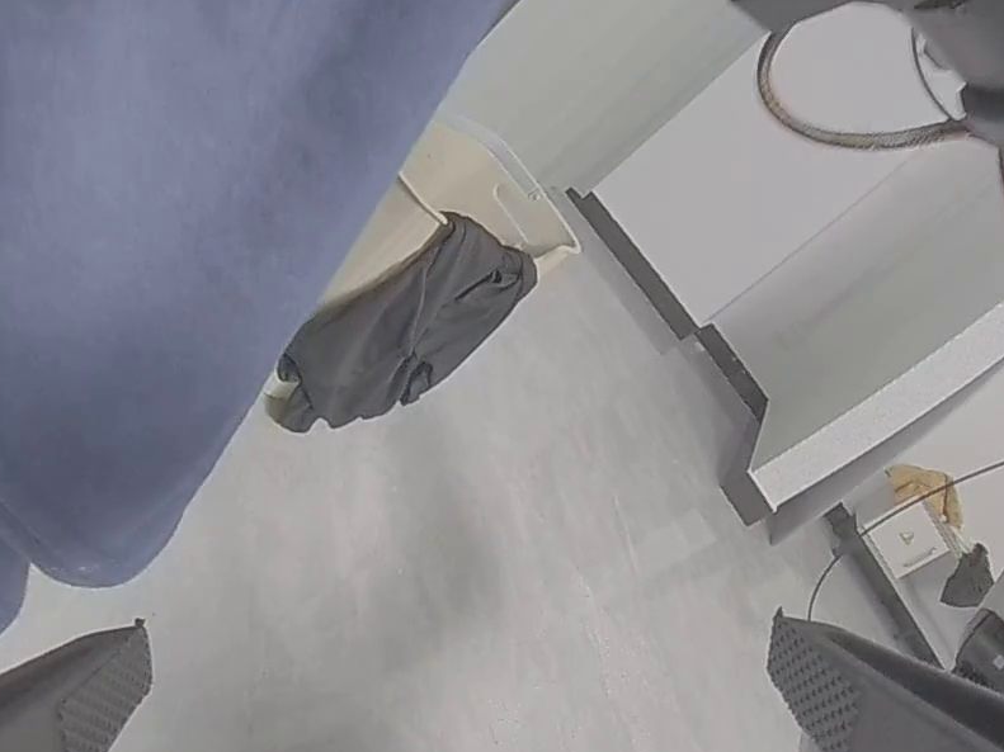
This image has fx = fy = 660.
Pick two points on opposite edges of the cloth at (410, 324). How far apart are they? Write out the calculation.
Actual span ~ 34.1 cm
Edge pixels: (282, 423), (512, 247)
Apparent span = sqrt((512 - 282)**2 + (423 - 247)**2) = 290 px
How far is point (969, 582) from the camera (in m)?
1.822
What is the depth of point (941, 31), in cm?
11.4
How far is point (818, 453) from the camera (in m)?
1.575
